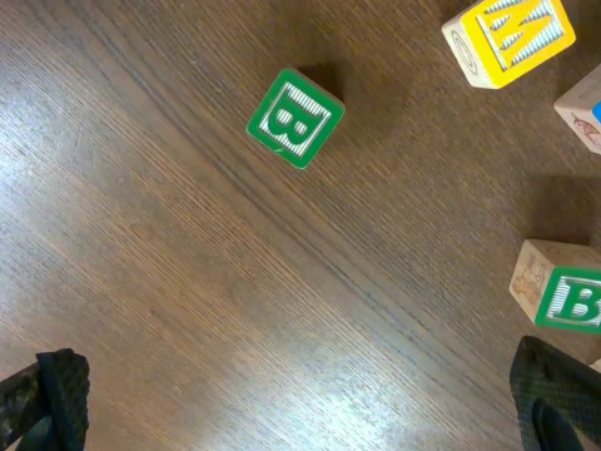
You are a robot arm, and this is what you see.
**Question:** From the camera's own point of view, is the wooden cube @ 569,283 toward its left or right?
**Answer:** right

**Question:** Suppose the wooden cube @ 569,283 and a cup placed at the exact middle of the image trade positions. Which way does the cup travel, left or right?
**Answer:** right

